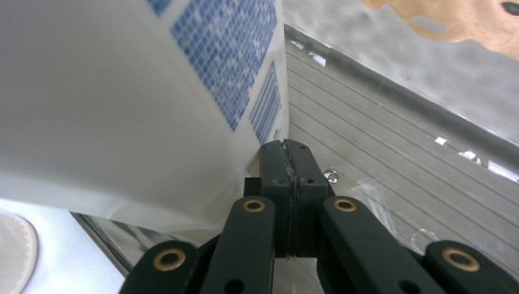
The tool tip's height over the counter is 3.9 cm.
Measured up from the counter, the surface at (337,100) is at 0.0 cm.
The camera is 14.8 cm above the counter.
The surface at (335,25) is 1.8 cm above the counter.
